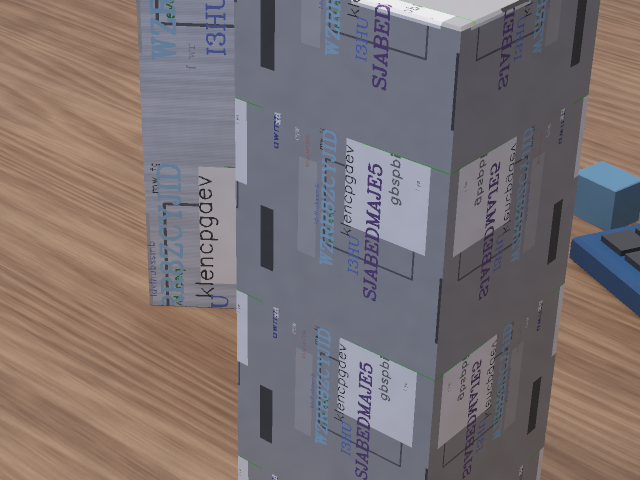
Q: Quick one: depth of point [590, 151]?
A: approx. 754 mm
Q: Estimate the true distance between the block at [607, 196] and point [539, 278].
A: approx. 262 mm
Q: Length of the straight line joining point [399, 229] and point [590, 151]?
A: approx. 407 mm
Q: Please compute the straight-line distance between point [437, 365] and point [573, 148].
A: approx. 79 mm
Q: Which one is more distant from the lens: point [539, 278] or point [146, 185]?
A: point [146, 185]
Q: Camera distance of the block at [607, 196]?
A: approx. 665 mm
